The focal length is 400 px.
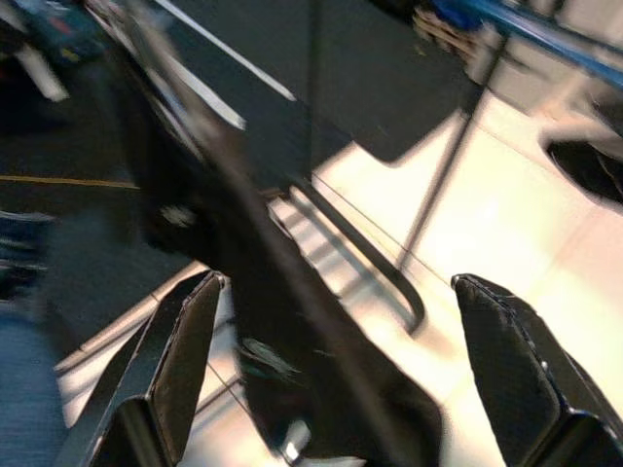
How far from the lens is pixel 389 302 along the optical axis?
865mm

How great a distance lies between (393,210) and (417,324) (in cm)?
28.8

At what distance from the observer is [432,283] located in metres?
0.894

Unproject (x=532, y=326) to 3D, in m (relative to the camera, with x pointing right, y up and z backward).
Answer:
(0.048, -0.020, -0.083)

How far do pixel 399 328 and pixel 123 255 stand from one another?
63.4 cm

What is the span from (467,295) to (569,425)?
0.047 m

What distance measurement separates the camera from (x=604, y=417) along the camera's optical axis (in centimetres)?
6.3

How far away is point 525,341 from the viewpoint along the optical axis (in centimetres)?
7.9

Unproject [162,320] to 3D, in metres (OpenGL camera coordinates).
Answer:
(-0.032, -0.019, -0.084)

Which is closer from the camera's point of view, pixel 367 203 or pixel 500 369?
pixel 500 369

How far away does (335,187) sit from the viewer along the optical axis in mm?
995

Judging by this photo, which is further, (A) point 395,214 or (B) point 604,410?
(A) point 395,214

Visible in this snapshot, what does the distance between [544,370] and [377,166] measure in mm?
991

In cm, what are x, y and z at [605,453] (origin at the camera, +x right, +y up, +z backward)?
(5.0, -3.8, -6.5)

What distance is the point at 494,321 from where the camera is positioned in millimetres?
99

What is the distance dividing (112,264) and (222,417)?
1.354 feet

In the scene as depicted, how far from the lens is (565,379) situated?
0.069 meters

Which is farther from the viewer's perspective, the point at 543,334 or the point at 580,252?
the point at 580,252

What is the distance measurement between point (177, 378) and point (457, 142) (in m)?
0.606

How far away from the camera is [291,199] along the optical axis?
97.5cm

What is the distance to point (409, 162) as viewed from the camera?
3.438 ft
